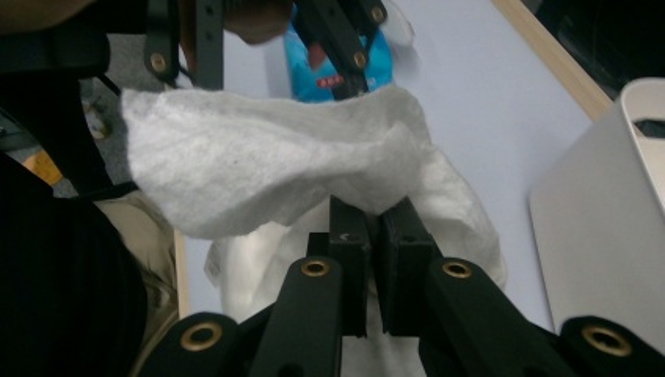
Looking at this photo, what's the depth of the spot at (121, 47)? 138.8 centimeters.
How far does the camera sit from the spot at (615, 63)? 133.5 centimeters.
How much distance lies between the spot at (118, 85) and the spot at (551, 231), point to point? 147.8 centimeters.
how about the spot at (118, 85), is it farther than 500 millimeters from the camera Yep.
